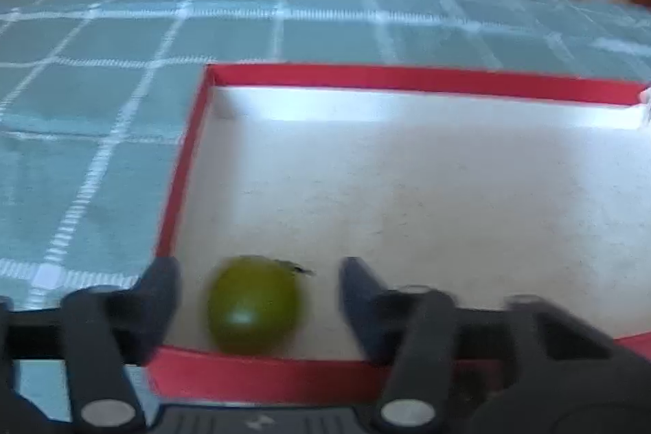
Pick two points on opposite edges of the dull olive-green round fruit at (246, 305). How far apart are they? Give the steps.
Actual size ≈ 3.2 cm
Endpoints: (206, 298), (302, 315)
Apparent size = sqrt((302 - 206)^2 + (315 - 298)^2) = 97 px
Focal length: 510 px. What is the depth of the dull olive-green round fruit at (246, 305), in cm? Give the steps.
Depth = focal length * actual size / apparent size = 510 * 3.2 / 97 = 16.8 cm
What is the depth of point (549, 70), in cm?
37.8
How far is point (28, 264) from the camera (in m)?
0.206
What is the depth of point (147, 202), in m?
0.243
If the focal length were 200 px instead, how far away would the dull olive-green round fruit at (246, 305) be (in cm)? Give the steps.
Depth = focal length * actual size / apparent size = 200 * 3.2 / 97 = 6.6 cm
